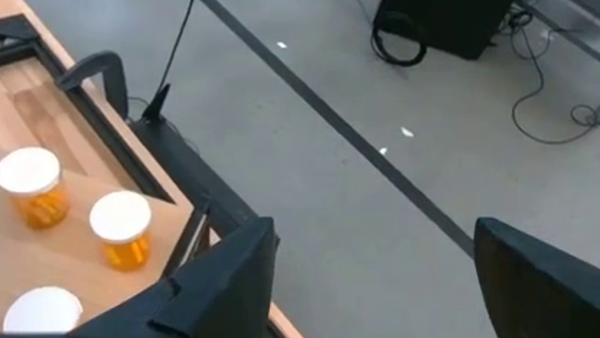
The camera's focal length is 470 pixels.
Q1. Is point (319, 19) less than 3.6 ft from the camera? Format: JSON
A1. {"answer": false}

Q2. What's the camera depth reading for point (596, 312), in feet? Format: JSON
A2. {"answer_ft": 0.2}

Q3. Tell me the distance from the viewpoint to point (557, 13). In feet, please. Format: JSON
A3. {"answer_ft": 8.7}

